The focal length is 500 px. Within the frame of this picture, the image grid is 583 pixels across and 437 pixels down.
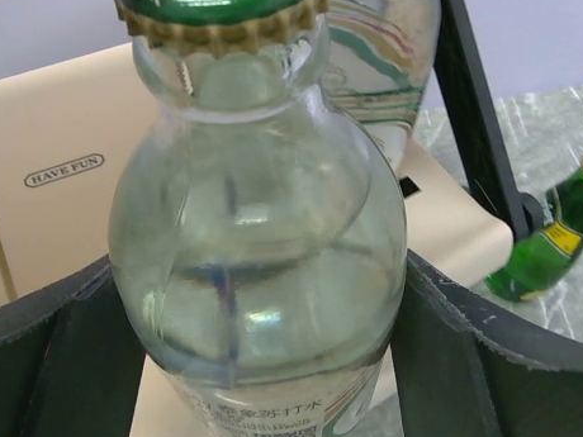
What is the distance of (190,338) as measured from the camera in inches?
3.74

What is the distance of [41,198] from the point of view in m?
0.258

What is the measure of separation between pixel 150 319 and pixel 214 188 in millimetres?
32

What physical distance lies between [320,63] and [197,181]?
0.029 metres

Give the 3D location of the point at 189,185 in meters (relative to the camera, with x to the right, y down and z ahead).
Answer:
(-0.018, -0.006, 0.086)

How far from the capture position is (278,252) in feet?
0.293

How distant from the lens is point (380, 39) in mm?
174

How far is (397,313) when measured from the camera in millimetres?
125

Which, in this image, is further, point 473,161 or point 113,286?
point 473,161

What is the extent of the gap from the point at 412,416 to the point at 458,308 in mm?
34

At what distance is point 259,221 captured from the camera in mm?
87

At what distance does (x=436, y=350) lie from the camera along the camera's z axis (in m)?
0.094

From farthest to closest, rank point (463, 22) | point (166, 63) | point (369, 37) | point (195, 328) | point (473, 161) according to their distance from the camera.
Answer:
point (473, 161)
point (463, 22)
point (369, 37)
point (195, 328)
point (166, 63)

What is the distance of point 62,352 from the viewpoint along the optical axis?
0.084 metres

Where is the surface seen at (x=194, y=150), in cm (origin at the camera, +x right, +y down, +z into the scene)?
(-1.6, -1.2, 8.3)

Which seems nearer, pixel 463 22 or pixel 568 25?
pixel 463 22

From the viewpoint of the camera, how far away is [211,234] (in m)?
0.088

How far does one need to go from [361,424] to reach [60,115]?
33.1cm

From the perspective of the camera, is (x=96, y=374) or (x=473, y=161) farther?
(x=473, y=161)

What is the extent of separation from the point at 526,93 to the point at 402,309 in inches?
26.19

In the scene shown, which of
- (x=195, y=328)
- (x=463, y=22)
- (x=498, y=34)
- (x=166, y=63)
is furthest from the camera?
(x=498, y=34)

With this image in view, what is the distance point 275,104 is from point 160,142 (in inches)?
0.93

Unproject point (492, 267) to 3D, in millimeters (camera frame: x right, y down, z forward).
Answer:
(106, 26, 262)
